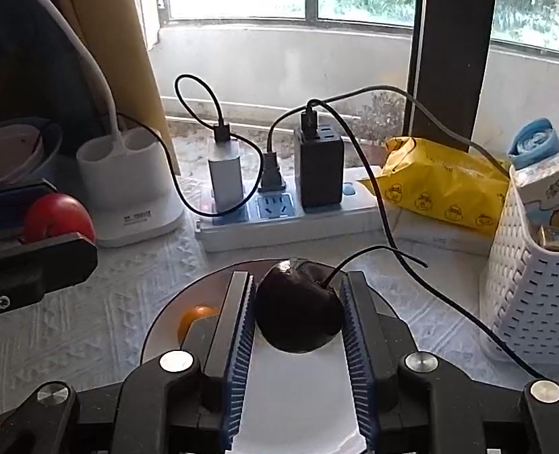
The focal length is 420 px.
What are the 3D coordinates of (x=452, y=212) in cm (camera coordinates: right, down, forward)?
(14.9, -1.0, 33.7)

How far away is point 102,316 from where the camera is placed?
0.323 meters

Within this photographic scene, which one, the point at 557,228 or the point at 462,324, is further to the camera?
the point at 462,324

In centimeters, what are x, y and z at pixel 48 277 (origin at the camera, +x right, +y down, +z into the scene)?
(-7.7, 1.9, 12.3)

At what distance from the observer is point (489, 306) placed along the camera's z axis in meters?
0.278

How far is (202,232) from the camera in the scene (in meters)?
0.366

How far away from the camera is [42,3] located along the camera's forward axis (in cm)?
23.1

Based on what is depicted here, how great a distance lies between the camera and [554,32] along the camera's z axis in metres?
1.461

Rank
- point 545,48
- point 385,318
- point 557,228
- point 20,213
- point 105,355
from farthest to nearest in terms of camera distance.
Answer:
1. point 545,48
2. point 105,355
3. point 557,228
4. point 20,213
5. point 385,318

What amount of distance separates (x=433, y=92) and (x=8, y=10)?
0.532m

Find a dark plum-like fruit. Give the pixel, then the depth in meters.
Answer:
(300, 306), 0.112 meters

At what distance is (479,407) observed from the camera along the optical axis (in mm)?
67

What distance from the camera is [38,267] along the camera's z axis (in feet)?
0.383

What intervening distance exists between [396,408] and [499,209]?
0.297 meters

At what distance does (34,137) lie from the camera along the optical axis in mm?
395

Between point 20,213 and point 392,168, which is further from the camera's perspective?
point 392,168

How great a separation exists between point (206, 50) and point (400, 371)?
6.122 ft

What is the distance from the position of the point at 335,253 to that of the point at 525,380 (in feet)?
0.647
